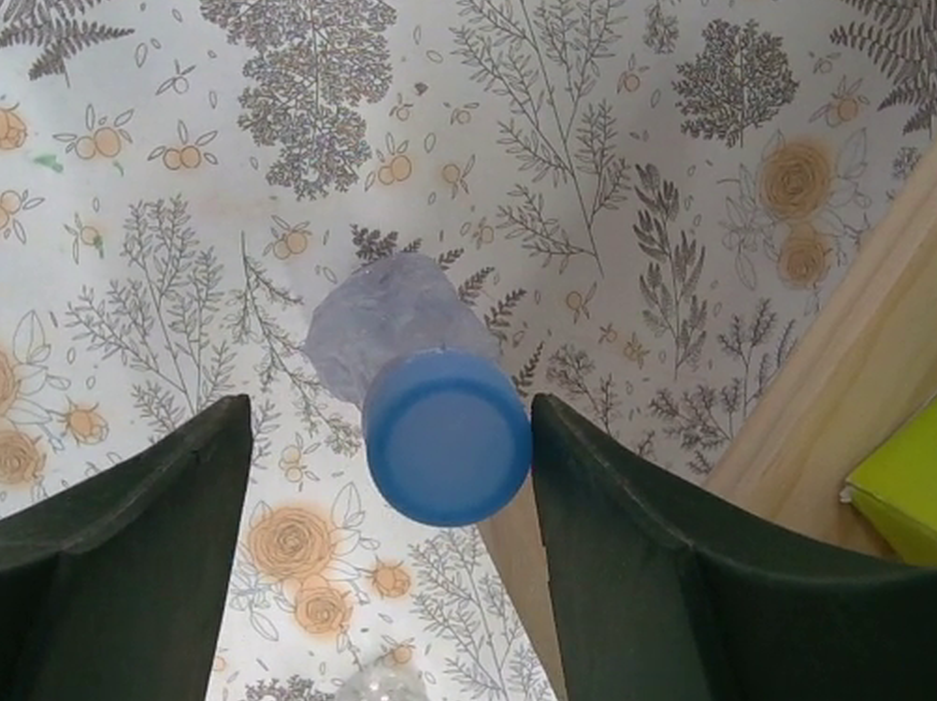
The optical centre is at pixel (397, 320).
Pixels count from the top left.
Q: Along the camera's axes (x right, y down, z forward), how many centimetres is the bottle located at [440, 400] from the gripper's fingertips in x, in y, and in z? Make each value positive if it lies on that axis's positive side of the fingertips.
A: 1.0, -0.4, -1.0
